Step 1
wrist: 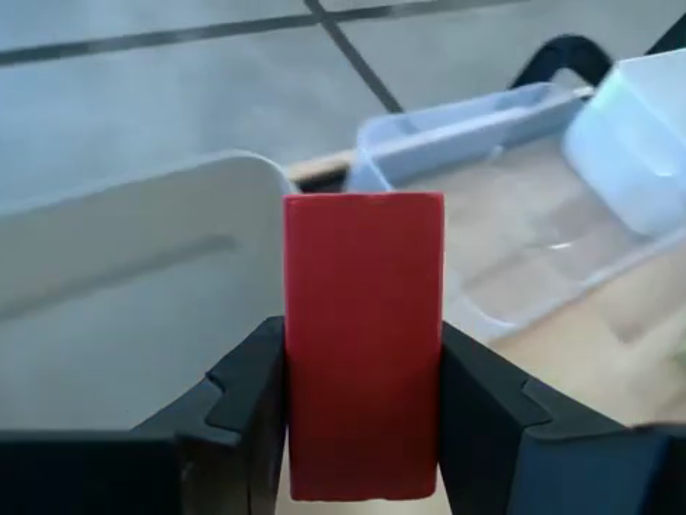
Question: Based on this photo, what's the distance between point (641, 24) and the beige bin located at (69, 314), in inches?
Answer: 130 in.

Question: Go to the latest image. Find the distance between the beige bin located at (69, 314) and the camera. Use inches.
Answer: 9 in.

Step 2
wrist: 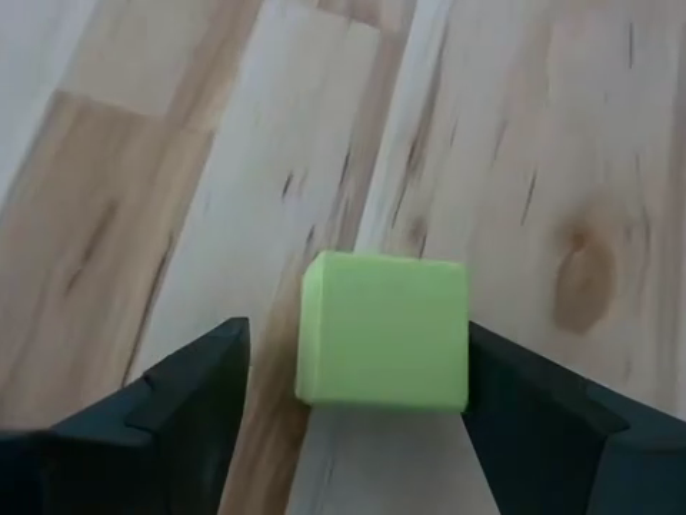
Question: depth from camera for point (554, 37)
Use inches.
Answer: 6 in.

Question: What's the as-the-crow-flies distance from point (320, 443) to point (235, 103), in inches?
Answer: 3 in.

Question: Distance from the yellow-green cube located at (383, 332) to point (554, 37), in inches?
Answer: 4 in.

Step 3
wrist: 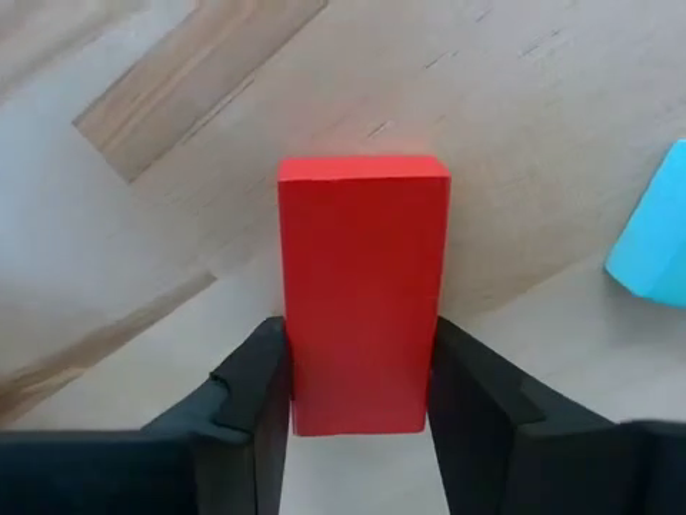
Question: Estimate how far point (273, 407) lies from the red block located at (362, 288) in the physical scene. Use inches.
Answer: 1 in.

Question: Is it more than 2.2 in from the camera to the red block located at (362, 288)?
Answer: Yes.

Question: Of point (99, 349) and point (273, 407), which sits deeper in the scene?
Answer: Point (99, 349).

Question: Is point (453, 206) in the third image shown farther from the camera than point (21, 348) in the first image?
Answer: No.

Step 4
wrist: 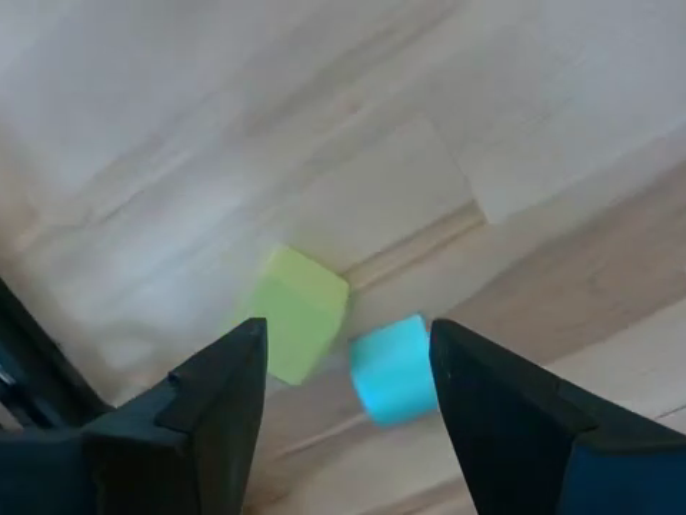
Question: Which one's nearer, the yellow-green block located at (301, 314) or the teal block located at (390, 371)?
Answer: The yellow-green block.

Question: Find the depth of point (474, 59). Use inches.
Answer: 5 in.

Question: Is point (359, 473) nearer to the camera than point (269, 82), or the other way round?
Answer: Point (269, 82).

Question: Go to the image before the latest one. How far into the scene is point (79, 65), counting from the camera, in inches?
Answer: 3 in.

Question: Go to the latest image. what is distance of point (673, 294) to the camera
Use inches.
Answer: 6 in.

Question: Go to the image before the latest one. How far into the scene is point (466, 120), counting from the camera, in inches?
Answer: 4 in.

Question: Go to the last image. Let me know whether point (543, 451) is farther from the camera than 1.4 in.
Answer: Yes.

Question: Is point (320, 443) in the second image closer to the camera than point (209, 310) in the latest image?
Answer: Yes.

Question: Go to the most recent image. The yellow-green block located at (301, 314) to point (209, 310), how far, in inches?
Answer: 2 in.

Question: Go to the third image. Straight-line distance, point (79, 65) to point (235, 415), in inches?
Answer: 3 in.

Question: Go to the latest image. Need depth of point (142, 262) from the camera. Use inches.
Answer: 7 in.

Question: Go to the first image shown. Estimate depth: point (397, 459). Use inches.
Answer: 4 in.

